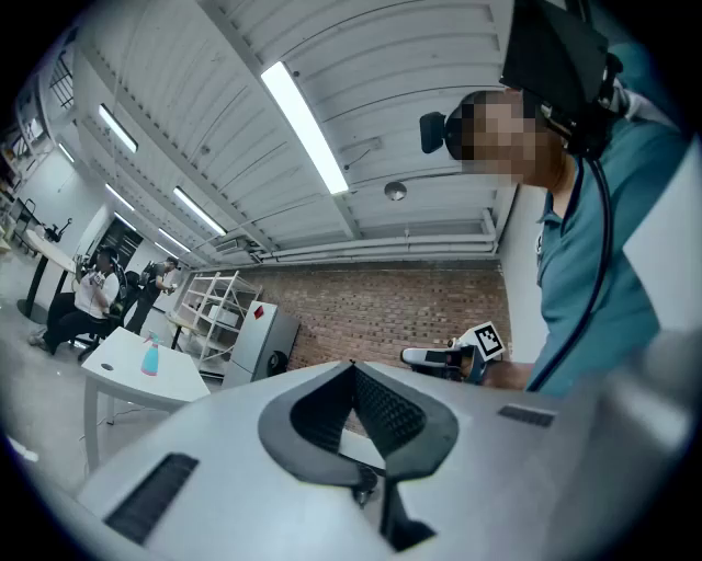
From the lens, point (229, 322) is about 2.57 meters away.
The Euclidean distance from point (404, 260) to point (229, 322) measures 3.11 meters.
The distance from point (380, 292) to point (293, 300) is 1.44 meters.
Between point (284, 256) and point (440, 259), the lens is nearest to point (440, 259).
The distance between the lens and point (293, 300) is 2.66 meters.
